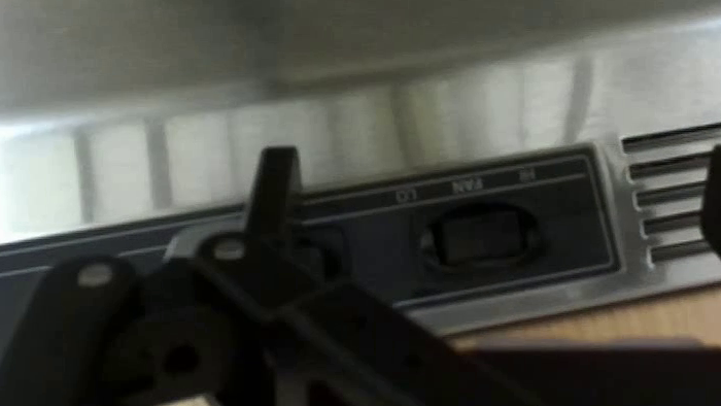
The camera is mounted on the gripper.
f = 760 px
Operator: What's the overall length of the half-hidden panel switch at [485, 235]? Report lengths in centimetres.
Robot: 2.8 centimetres, roughly.
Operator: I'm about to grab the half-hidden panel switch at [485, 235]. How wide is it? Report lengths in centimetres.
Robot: Approximately 1.5 centimetres.
